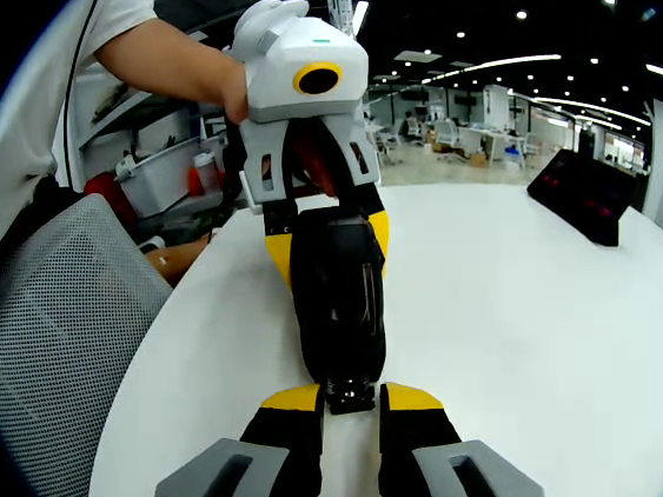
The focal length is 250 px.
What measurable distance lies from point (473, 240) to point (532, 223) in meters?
0.13

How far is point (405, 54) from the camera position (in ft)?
12.56

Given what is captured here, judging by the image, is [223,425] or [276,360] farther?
[276,360]

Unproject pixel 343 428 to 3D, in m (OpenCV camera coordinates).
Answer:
(0.004, 0.096, 0.108)

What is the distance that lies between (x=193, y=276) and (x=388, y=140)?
546.2cm

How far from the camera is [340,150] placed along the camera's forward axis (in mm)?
168

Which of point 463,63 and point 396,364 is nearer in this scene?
point 396,364

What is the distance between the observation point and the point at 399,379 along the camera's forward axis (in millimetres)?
128

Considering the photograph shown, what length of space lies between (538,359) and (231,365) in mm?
214

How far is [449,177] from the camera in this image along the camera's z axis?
9.451 feet

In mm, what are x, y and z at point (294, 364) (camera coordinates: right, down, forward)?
(-26, 78, 154)

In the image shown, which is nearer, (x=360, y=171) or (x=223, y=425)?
(x=223, y=425)

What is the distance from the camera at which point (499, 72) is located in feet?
11.60

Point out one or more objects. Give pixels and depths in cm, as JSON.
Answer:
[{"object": "small metal end hook", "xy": [352, 393], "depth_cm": 11.3}, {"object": "case", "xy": [339, 280], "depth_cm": 11.7}]

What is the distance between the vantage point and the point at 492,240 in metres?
0.25

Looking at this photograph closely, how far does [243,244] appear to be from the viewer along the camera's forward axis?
1.101 feet

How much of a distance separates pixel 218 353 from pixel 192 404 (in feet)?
0.16

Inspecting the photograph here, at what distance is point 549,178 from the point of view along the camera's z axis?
1.091 feet
